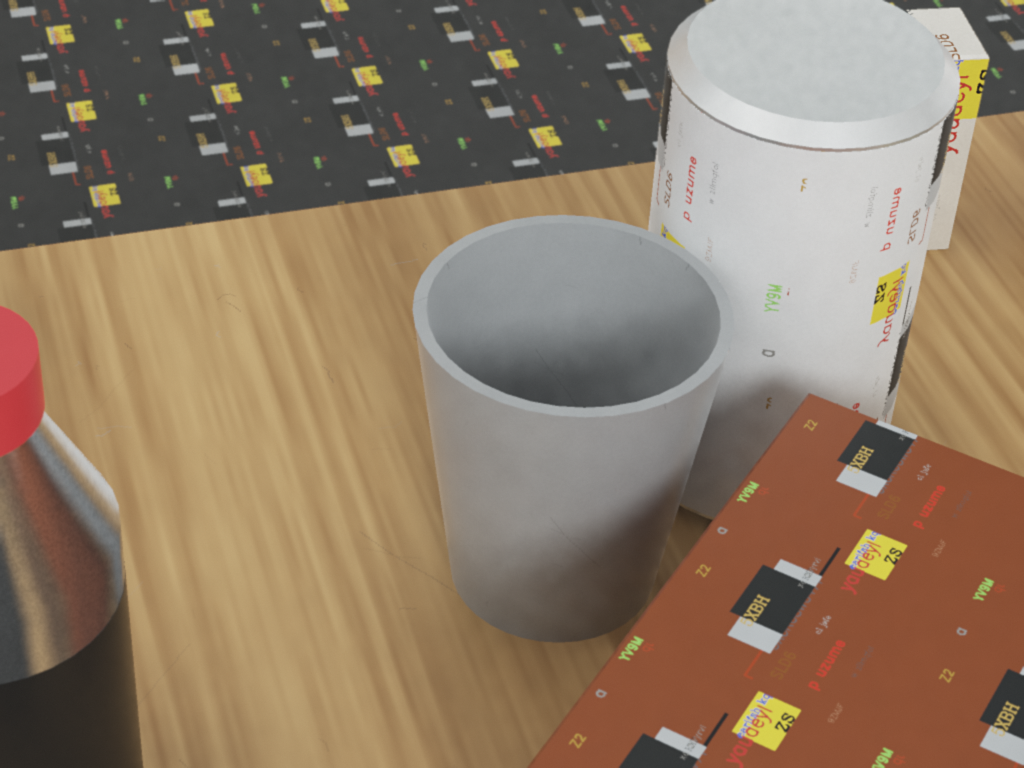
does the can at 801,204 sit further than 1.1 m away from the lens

No.

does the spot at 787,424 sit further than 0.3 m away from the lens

Yes.

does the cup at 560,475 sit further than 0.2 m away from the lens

Yes.

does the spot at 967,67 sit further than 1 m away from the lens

No.

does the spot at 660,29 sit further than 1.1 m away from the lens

Yes.

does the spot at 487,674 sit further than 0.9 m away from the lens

No.

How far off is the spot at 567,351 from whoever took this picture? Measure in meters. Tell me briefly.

0.543 m from the camera.

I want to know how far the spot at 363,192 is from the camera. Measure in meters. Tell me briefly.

The camera is 2.229 m from the spot at 363,192.

